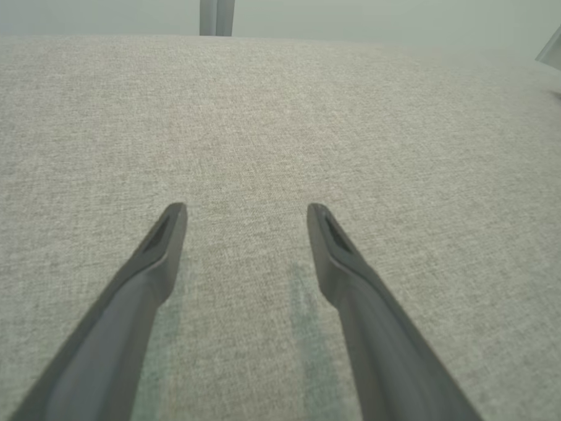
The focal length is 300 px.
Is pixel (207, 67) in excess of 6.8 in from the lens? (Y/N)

Y

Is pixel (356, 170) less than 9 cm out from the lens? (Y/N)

N

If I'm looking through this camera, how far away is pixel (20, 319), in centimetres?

about 8.9 cm

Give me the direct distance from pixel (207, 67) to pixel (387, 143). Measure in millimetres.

about 145 mm

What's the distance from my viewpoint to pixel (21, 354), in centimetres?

about 8.4 cm

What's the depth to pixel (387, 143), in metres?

about 0.197 m

